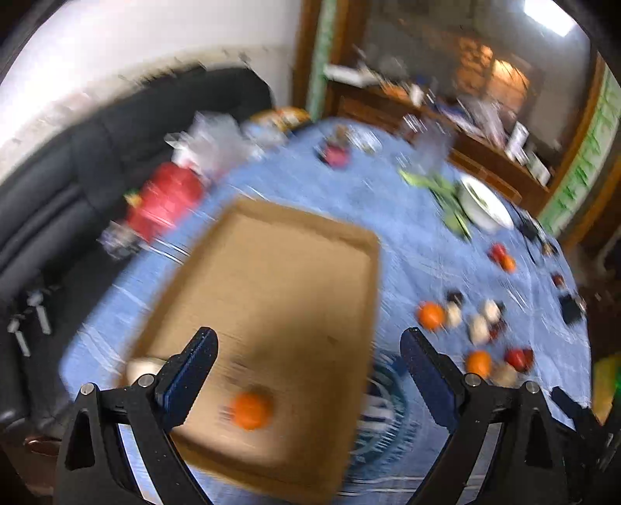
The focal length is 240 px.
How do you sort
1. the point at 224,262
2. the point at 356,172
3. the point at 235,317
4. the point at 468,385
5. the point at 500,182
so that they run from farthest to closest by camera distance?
the point at 500,182 → the point at 356,172 → the point at 224,262 → the point at 235,317 → the point at 468,385

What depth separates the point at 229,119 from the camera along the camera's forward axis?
71.9 cm

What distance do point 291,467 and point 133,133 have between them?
1.098 meters

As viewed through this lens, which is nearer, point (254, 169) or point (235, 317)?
point (235, 317)

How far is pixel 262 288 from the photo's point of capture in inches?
10.43

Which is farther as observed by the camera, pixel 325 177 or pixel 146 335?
pixel 325 177

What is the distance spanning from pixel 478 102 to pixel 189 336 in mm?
1236

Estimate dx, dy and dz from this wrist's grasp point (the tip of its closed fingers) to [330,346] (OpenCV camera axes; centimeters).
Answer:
(2.1, 5.2, 10.4)

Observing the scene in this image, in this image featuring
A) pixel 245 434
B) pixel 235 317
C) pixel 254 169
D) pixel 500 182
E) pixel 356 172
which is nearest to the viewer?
pixel 245 434

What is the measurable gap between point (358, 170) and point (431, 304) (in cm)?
32.2

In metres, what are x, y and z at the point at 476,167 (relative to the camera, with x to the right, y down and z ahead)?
(0.712, -0.403, 0.779)

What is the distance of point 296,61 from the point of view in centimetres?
102.9

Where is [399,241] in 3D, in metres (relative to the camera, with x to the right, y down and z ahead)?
(0.140, -0.032, 0.350)

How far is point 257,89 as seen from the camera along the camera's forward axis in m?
1.006

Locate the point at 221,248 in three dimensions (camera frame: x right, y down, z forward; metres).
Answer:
(-0.114, -0.017, 0.293)

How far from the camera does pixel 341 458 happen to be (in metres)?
0.145

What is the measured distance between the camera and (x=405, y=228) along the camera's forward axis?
0.372m

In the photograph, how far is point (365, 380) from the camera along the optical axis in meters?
0.185

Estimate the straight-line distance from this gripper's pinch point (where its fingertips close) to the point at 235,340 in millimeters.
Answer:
125

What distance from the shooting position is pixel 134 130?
653 millimetres

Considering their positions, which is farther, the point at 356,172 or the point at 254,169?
the point at 356,172

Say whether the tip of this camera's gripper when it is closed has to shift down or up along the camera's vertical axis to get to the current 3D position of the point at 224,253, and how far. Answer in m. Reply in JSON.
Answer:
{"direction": "up", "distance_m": 0.045}

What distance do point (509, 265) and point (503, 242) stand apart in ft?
0.312

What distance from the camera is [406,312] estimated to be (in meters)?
0.273

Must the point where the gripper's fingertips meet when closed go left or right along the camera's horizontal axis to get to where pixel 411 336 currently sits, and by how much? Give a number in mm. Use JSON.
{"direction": "right", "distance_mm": 45}

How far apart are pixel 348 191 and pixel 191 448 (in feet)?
1.421

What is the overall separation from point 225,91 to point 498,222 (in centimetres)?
120.2
